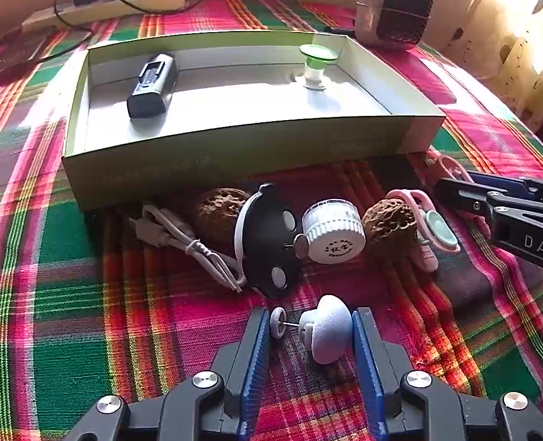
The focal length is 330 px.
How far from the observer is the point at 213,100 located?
9.01 inches

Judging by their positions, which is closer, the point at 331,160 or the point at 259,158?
the point at 259,158

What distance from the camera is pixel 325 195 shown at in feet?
0.60

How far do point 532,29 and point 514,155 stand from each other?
599mm

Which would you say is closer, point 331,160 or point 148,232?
point 148,232

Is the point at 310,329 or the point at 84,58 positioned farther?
the point at 84,58

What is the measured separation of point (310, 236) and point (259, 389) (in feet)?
0.24

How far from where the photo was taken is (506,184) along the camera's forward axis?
17.2 centimetres

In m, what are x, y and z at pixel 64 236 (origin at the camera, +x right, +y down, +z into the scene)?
(-0.106, 0.007, 0.142)

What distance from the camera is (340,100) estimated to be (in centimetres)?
25.8

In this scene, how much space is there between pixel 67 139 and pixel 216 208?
0.272ft

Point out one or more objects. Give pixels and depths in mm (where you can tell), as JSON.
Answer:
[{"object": "white ribbed cap", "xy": [333, 231], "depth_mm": 135}, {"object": "grey cable", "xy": [183, 241]}, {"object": "shallow open box", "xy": [225, 152], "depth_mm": 163}, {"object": "small heater", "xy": [394, 4], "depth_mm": 334}, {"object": "pin", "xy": [328, 333], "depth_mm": 108}]

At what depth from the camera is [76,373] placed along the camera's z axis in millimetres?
103

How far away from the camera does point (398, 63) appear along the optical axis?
367mm

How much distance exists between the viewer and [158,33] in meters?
0.32

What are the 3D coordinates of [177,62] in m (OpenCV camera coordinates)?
(-0.083, -0.134, 0.248)

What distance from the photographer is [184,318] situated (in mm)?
127

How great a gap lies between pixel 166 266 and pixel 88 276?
0.126 feet
